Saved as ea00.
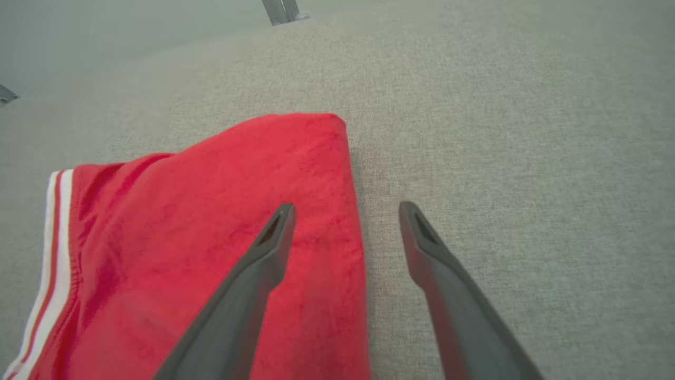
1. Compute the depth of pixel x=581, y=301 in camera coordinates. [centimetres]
About 12.2 cm from the camera.
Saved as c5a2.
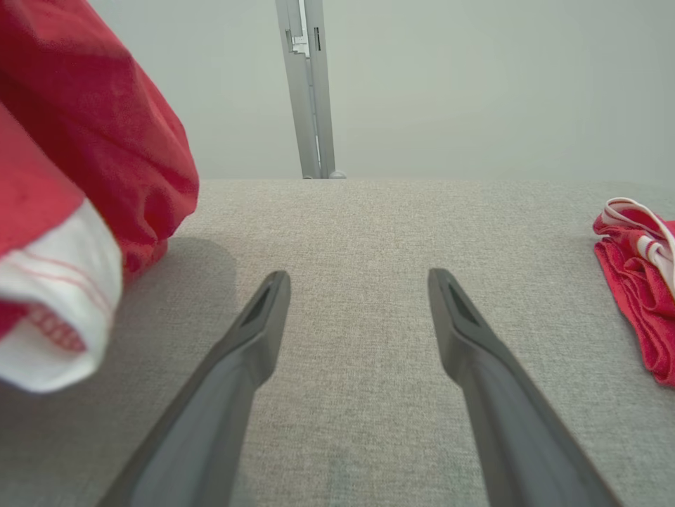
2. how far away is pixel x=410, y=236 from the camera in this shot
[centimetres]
It's 28.7 cm away.
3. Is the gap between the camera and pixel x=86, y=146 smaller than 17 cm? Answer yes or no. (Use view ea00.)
no
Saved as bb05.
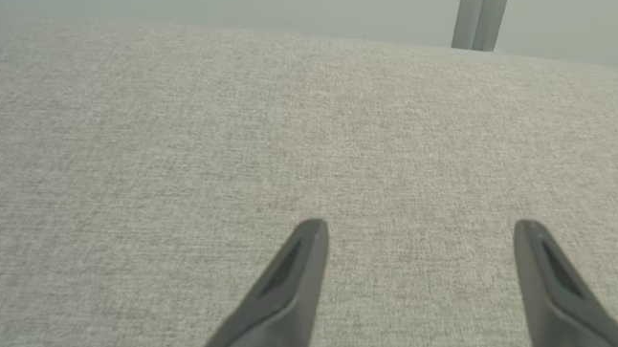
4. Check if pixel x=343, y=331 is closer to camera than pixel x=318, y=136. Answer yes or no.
yes
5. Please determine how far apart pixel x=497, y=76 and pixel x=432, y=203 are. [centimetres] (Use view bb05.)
The distance is about 15.3 cm.
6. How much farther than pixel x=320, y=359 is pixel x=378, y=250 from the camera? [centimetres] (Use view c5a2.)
That's about 7.8 cm.
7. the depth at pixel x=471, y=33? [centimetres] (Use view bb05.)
Roughly 64.5 cm.
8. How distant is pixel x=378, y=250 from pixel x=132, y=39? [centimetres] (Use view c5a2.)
It's about 66.8 cm.
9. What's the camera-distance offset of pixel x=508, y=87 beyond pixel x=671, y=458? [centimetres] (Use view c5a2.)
44.1 cm.
